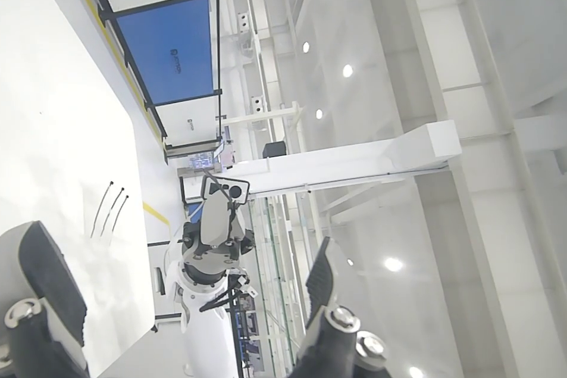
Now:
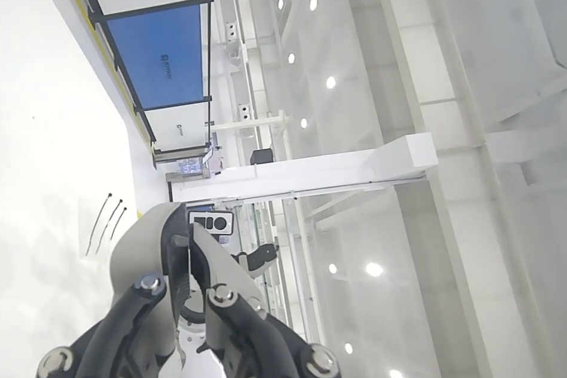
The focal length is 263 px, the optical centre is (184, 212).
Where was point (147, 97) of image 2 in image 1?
[157, 92]
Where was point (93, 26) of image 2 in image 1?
[103, 24]
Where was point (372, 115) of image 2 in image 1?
[390, 104]
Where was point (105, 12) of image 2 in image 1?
[114, 9]
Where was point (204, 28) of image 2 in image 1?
[213, 20]
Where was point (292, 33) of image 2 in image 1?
[306, 21]
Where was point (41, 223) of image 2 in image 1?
[47, 206]
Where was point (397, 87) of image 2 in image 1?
[418, 73]
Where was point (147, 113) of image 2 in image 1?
[158, 109]
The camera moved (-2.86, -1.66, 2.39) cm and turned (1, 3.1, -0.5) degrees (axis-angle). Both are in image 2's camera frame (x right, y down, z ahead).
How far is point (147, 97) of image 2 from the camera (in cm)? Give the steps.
In image 1: (157, 92)
Lens distortion: small
With the camera's turn undone = (157, 92) rotated by (-1, -3.1, 0.5) degrees = (144, 96)
Disparity in x = 144 - 147 = -3 px, too small to triangulate
Depth ≈ 223.1 cm
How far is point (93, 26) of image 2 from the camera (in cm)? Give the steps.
In image 1: (103, 24)
Lens distortion: small
With the camera's turn undone = (103, 24) rotated by (-1, -3.1, 0.5) degrees = (90, 27)
Disparity in x = 90 - 93 = -3 px, too small to triangulate
Depth ≈ 164.5 cm
